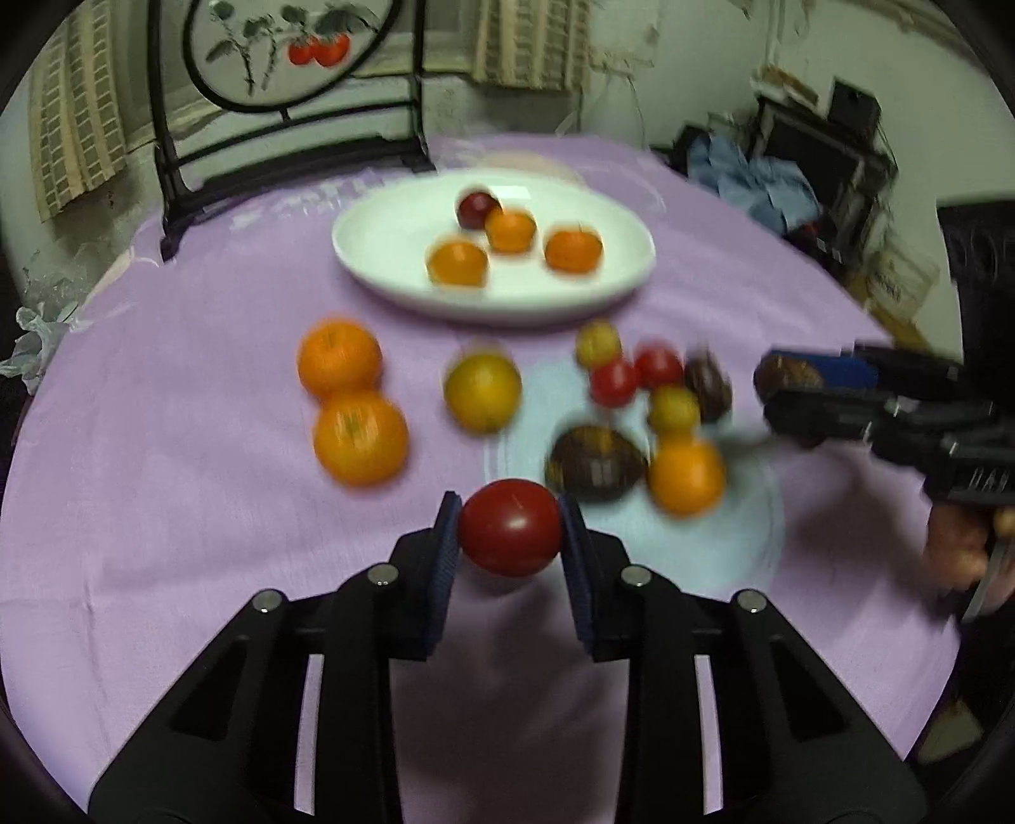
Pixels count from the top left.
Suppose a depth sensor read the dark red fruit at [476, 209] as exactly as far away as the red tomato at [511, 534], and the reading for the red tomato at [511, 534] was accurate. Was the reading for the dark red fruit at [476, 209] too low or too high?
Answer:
too low
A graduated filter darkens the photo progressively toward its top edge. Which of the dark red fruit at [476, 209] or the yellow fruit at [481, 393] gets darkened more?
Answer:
the dark red fruit
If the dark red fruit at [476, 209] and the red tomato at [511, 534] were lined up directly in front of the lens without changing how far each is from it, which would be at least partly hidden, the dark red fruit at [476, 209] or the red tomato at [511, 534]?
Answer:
the dark red fruit
